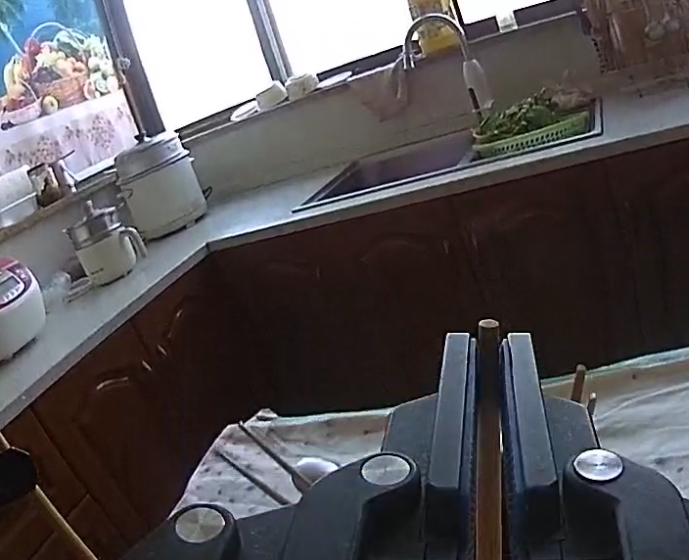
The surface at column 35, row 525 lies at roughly 1.05 meters from the camera.
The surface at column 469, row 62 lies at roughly 1.57 meters from the camera.
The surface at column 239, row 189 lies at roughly 2.23 meters from the camera.
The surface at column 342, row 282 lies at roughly 1.54 meters from the camera.
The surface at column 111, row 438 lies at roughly 1.27 meters from the camera.
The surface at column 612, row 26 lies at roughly 1.33 meters from the camera.
